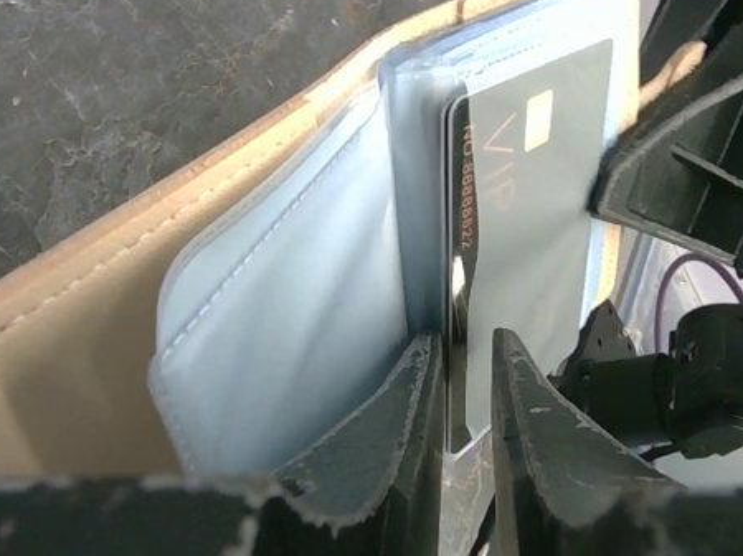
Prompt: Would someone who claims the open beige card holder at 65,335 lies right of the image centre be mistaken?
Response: yes

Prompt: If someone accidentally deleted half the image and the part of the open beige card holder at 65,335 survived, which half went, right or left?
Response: right

